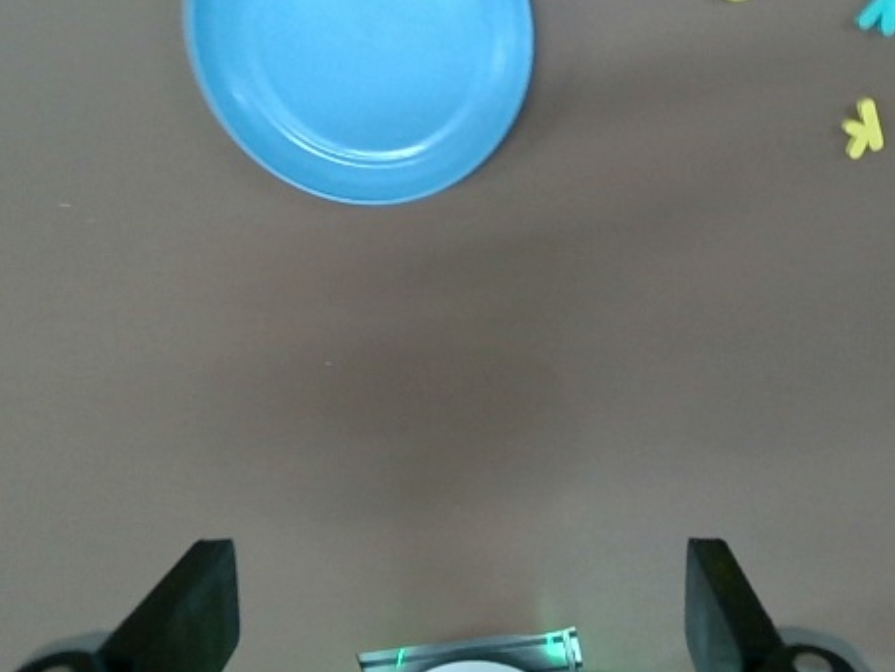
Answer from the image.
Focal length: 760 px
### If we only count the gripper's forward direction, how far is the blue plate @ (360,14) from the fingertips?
Roughly 0.299m.

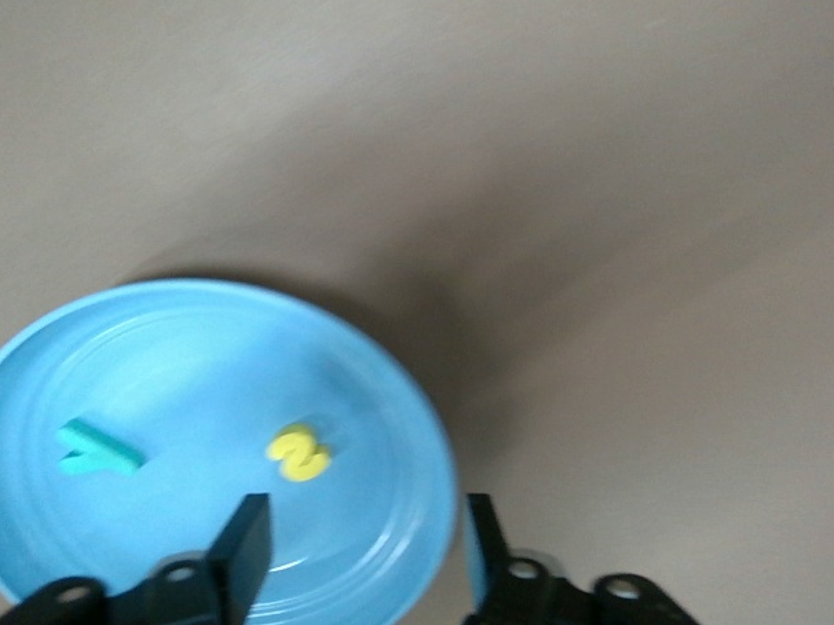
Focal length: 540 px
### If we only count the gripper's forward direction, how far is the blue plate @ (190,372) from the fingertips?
Roughly 0.053m.

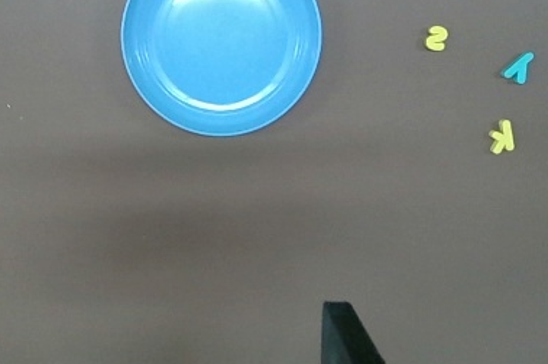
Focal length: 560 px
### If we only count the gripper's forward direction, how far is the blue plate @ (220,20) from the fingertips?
Roughly 0.415m.

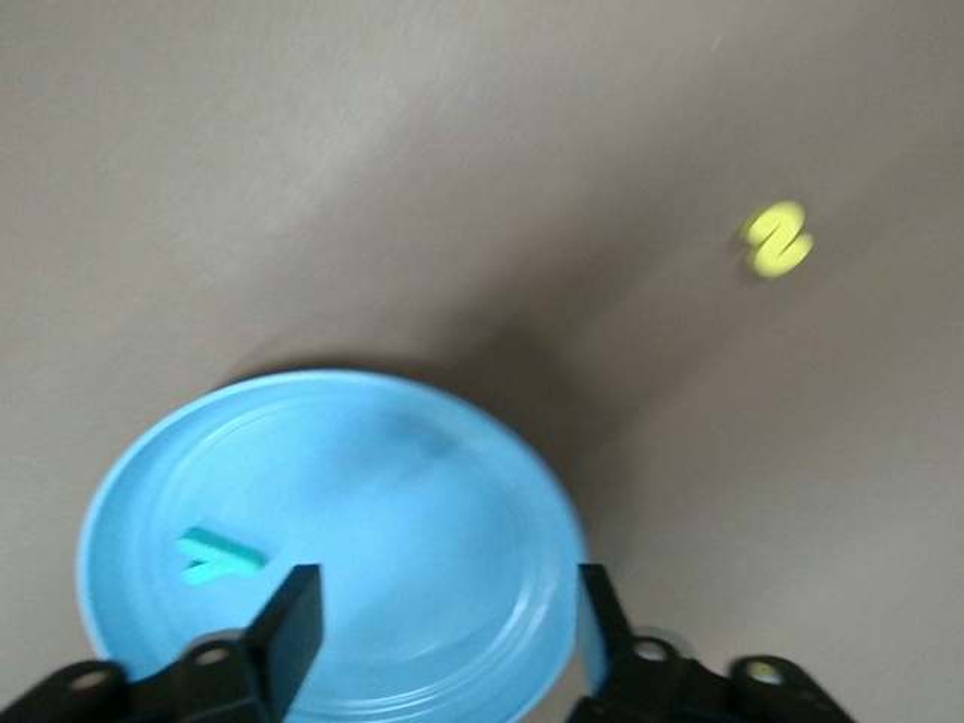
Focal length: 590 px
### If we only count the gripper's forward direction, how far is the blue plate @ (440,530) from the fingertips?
Roughly 0.078m.

